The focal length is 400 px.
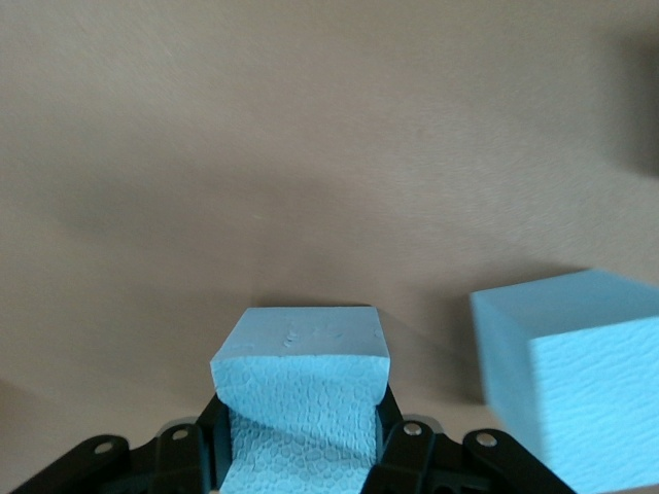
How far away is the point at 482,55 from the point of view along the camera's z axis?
0.172 meters

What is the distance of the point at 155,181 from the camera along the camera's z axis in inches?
7.13

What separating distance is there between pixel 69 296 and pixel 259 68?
0.458ft

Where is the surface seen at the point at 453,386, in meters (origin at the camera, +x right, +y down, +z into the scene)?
(0.059, 0.067, 0.193)

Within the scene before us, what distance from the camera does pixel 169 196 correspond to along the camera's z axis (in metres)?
0.182

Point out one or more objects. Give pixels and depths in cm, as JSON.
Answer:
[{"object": "light blue block", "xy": [299, 413], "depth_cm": 12.7}]

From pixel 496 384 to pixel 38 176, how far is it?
228 mm

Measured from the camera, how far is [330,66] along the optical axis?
17.3cm

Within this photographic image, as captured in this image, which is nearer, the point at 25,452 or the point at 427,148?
the point at 427,148

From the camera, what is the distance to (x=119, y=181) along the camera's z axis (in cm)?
18.1

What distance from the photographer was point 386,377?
0.413 ft

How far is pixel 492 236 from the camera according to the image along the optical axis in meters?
0.183

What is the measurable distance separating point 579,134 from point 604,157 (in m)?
0.016

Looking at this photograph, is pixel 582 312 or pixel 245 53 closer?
pixel 582 312

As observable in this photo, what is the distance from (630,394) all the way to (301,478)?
112mm

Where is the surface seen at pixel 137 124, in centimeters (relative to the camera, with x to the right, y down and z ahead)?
(-8.7, -5.6, 17.7)

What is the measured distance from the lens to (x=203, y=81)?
0.574ft

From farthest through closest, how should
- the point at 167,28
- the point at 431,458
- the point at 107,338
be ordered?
the point at 107,338 > the point at 167,28 > the point at 431,458
